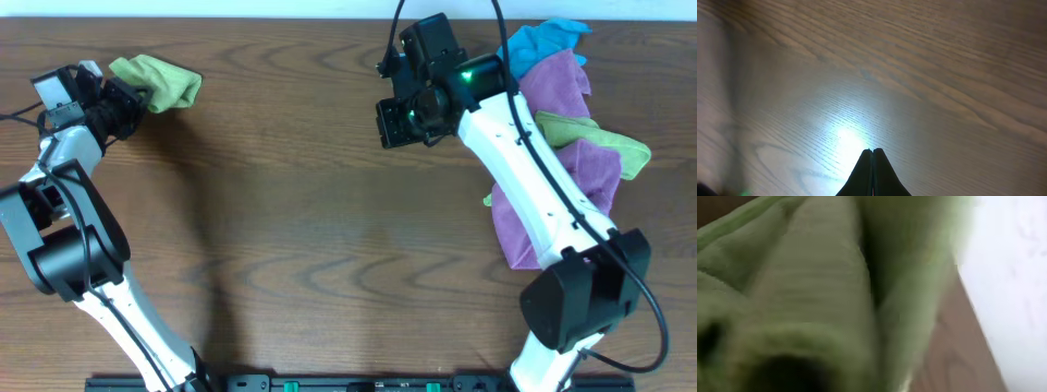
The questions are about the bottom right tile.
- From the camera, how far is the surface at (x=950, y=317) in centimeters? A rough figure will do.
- About 35 centimeters.
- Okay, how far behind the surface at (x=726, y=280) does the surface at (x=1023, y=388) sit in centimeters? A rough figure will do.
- About 43 centimeters.
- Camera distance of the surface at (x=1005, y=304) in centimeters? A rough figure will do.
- About 40 centimeters.
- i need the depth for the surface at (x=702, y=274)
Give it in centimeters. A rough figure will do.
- About 11 centimeters.
